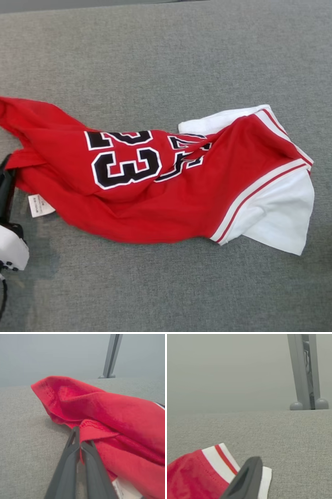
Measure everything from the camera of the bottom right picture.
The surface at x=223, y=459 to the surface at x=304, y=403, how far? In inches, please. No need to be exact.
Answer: 20 in
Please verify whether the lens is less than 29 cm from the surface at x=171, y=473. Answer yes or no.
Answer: yes
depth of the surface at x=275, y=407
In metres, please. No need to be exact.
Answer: 0.71 m
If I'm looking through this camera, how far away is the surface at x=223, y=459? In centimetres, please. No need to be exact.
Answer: 20 cm
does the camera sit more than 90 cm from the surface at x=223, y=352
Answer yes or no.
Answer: no
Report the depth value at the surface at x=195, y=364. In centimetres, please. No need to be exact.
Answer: 72 cm
